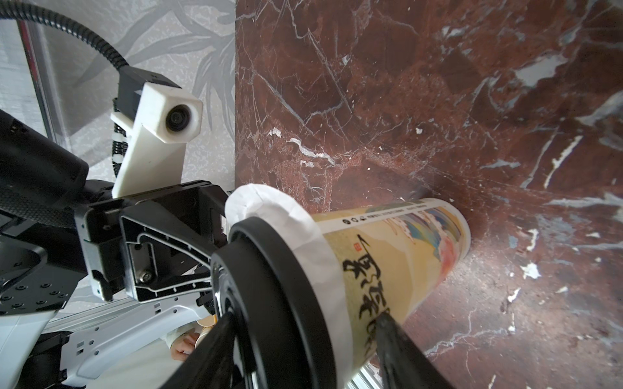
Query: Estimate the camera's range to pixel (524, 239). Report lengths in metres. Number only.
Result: 0.154
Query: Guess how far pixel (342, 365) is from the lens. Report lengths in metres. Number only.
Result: 0.075
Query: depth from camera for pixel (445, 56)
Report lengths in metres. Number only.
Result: 0.178
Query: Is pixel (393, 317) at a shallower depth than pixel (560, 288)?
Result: yes
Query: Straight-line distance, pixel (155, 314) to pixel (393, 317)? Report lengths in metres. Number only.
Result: 0.401
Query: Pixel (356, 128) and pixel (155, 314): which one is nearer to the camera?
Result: pixel (356, 128)
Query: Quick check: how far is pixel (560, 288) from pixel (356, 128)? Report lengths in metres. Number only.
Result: 0.204
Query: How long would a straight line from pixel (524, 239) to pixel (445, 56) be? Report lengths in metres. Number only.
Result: 0.142
